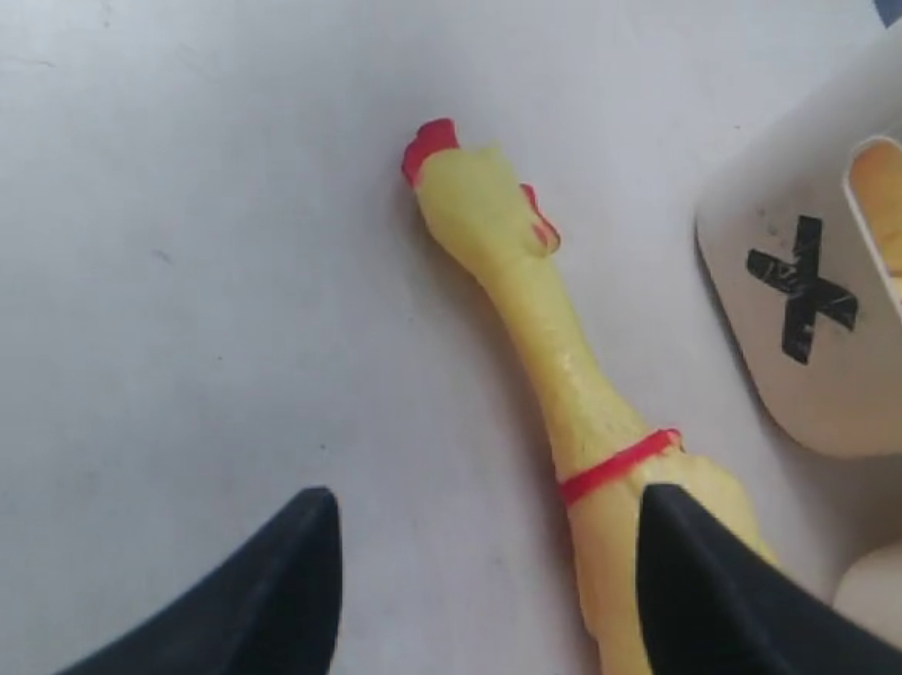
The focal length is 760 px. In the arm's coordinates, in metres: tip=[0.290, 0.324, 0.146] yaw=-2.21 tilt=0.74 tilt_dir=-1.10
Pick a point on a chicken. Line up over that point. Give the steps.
Chicken: pixel (548, 330)
Going straight down, the gripper lands at: (304, 552)
Error right in the picture ≈ 0.078 m
Error up in the picture ≈ 0.081 m
Picture right, in the arm's axes = (cos(yaw), sin(yaw)) = (cos(-2.21), sin(-2.21)) = (-0.597, -0.803)
Picture up, in the arm's axes = (-sin(yaw), cos(yaw)) = (0.803, -0.597)
Move = error right × picture right + error up × picture up = 0.078 × (-0.597, -0.803) + 0.081 × (0.803, -0.597) = (0.018, -0.111) m
New position = tip + move = (0.290, 0.324) + (0.018, -0.111) = (0.308, 0.213) m
Distance to move = √(0.018² + (-0.111)²) = 0.112 m
Lined up before the move (within 0.02 m)? 0.112 ≥ 0.02, so no
